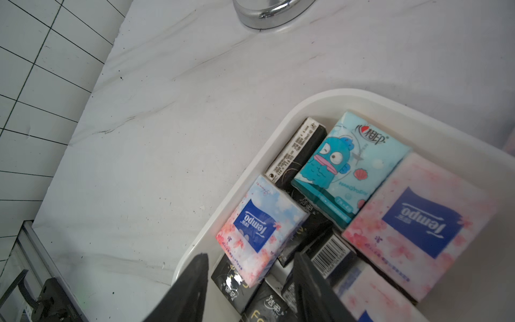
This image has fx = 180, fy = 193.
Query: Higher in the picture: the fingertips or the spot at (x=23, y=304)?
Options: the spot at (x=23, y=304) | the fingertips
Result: the fingertips
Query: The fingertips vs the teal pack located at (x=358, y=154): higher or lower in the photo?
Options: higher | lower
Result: lower
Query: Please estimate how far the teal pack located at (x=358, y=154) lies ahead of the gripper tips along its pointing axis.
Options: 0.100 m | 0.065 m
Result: 0.065 m
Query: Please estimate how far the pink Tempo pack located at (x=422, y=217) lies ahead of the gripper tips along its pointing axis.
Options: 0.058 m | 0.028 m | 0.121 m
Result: 0.028 m
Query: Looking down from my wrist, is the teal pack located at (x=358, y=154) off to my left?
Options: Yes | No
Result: No
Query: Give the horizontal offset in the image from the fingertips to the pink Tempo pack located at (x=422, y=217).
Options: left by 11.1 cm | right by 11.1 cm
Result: right by 11.1 cm
